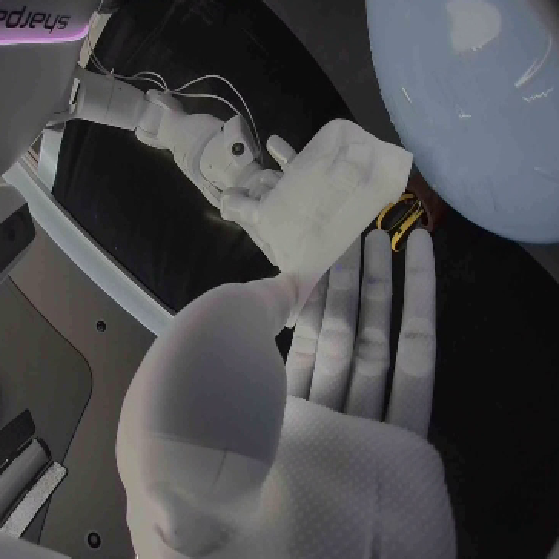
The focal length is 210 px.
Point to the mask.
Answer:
(332, 191)

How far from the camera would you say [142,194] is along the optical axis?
1.05 metres

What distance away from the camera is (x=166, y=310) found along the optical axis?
4.734 feet

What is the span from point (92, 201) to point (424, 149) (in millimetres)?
1653

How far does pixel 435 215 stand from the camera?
28.7cm

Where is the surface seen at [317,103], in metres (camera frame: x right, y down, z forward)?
(0.202, -0.725, 0.936)

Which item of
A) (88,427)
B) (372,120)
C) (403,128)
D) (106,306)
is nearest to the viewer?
(403,128)

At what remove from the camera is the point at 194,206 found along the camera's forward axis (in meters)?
1.12

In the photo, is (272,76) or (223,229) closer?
(272,76)

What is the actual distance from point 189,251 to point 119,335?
65.9 centimetres

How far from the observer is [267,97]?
2.999 ft

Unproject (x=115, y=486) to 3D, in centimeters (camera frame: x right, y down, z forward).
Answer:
(-88.4, 89.4, 68.1)

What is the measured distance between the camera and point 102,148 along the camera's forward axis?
882 mm

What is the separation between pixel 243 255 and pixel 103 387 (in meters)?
1.10

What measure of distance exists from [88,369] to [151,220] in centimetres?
82.9

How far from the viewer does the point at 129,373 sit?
1049mm

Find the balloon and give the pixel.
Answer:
(495,68)

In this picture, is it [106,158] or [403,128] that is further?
[106,158]

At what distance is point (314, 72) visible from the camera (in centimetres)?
85.8
